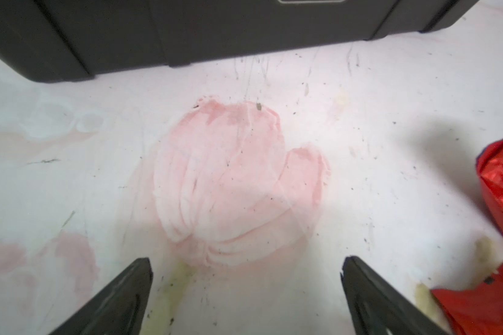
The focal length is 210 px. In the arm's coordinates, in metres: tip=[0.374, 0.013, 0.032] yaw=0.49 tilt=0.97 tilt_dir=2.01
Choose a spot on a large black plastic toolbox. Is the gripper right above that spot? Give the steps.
Large black plastic toolbox: pixel (212, 22)
Going straight down, the gripper lands at: (244, 269)
Gap right in the image ≈ -0.025 m
Gap up in the image ≈ 0.134 m
Image right, in the arm's axes = (cos(yaw), sin(yaw)) = (cos(0.49), sin(0.49)) = (0.882, 0.471)
Image up, in the arm's axes = (-sin(yaw), cos(yaw)) = (-0.471, 0.882)
Move = gap right × image right + gap up × image up = -0.025 × (0.882, 0.471) + 0.134 × (-0.471, 0.882) = (-0.085, 0.106) m
Goal = tip + move = (0.374, 0.013) + (-0.085, 0.106) = (0.289, 0.119) m
Distance to move = √((-0.085)² + 0.106²) = 0.136 m
Lined up (within 0.02 m)? 0.136 ≥ 0.02, so no
